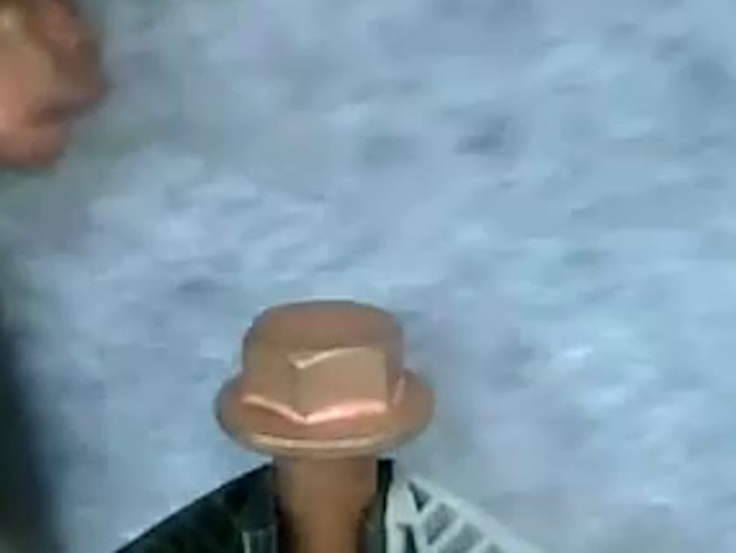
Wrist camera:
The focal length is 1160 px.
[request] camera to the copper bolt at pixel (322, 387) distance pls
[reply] 10.7 cm
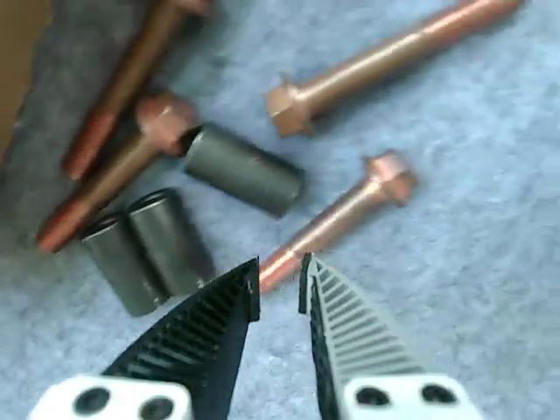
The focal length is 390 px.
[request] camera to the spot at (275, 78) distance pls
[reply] 11.7 cm
